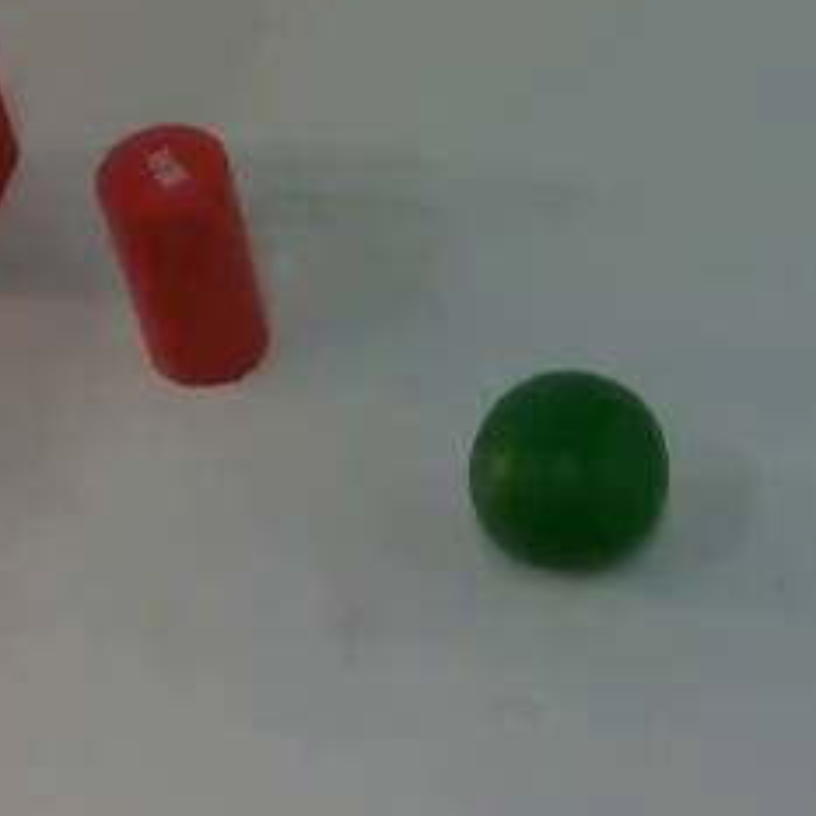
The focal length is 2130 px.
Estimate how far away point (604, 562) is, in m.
0.467
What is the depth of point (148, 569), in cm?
47.2
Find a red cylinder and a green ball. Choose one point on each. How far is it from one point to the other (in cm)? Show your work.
Red cylinder: pixel (166, 180), depth ≈ 46.7 cm
Green ball: pixel (572, 453), depth ≈ 45.1 cm
Offset across the image ≈ 10.7 cm
Depth offset = 46.7 - 45.1 = 1.6 cm
Straight-line distance = sqrt(offset across the image^2 + depth offset^2) = sqrt(10.7^2 + 1.6^2) = 10.8 cm
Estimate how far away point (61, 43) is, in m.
0.584
